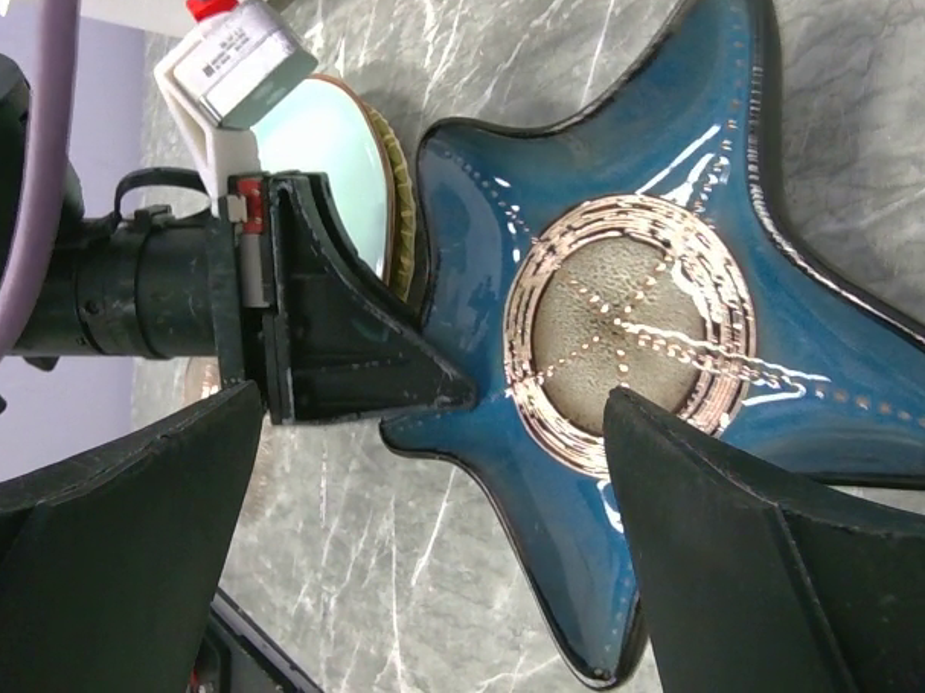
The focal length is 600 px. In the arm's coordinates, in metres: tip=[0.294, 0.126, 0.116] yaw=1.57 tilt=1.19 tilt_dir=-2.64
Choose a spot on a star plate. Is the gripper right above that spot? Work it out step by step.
Star plate: at (636, 312)
Spot straight below the gripper: (663, 389)
Offset right in the picture: about -0.005 m
Offset up in the picture: about 0.028 m
Picture right, in the arm's axes = (cos(yaw), sin(yaw)) = (cos(1.57), sin(1.57)) = (0.001, 1.000)
Picture up, in the arm's axes = (-sin(yaw), cos(yaw)) = (-1.000, 0.001)
Move = offset right * picture right + offset up * picture up = -0.005 * (0.001, 1.000) + 0.028 * (-1.000, 0.001) = (-0.028, -0.005) m
New position = tip + move = (0.294, 0.126) + (-0.028, -0.005) = (0.266, 0.121) m
Length of the move = sqrt((-0.028)^2 + (-0.005)^2) = 0.028 m
Lined up (within 0.02 m)? 0.028 >= 0.02, so no
